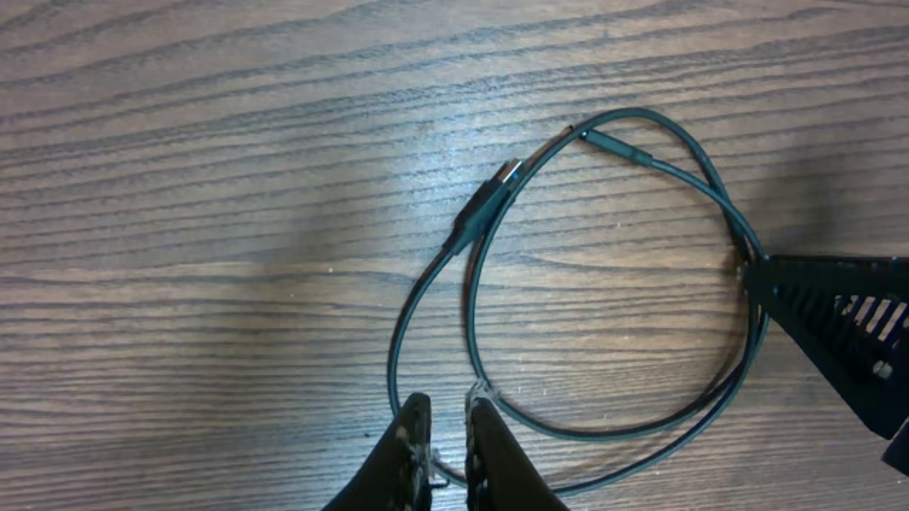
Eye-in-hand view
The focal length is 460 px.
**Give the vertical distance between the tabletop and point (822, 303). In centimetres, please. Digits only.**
3.4

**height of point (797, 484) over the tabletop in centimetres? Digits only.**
0.0

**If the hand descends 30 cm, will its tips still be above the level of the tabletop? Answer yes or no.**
No

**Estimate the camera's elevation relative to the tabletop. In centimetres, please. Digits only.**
20.7

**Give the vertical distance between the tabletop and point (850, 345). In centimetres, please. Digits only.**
4.6

